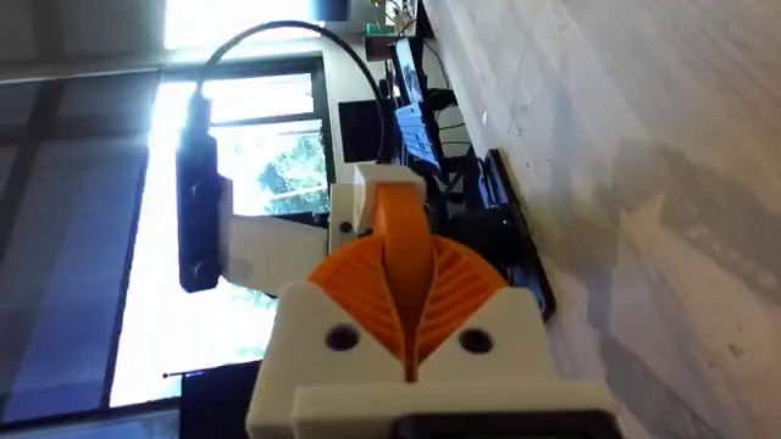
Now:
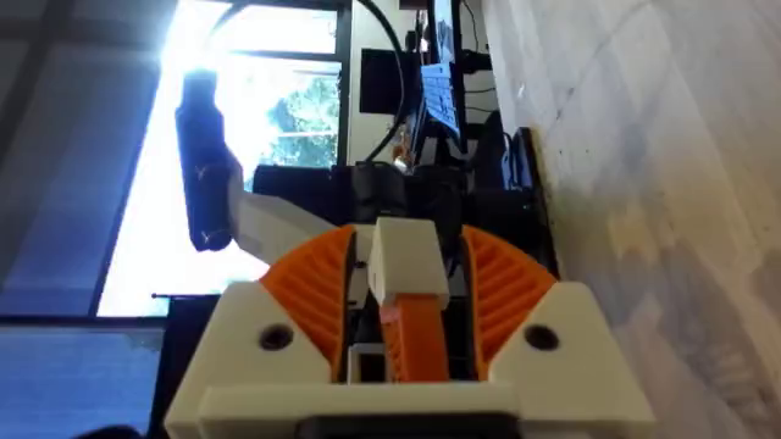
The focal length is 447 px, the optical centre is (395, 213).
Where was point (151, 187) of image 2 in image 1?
[151, 267]
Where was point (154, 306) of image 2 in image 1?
[167, 387]
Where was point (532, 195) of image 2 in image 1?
[510, 210]
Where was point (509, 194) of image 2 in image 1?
[489, 212]
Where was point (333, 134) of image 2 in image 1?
[324, 189]
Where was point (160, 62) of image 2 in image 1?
[147, 145]
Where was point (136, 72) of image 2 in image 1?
[124, 157]
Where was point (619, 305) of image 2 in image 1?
[603, 297]
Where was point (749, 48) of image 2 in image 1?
[657, 45]
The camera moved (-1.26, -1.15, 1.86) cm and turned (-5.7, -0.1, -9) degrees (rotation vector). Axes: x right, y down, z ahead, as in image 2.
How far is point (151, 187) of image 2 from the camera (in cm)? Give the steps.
Match in image 1: (151, 267)
Lens distortion: small
With the camera's turn undone = (151, 267) rotated by (5.7, 0.1, 9) degrees = (151, 184)
Disparity in y = 184 - 187 = -3 px, too small to triangulate
Estimated depth ~ 187.1 cm
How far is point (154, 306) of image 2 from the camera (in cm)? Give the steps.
Match in image 1: (167, 387)
Lens distortion: small
With the camera's turn undone = (167, 387) rotated by (5.7, 0.1, 9) degrees = (154, 302)
Disparity in y = 302 - 306 = -4 px, too small to triangulate
Estimated depth ~ 172.4 cm
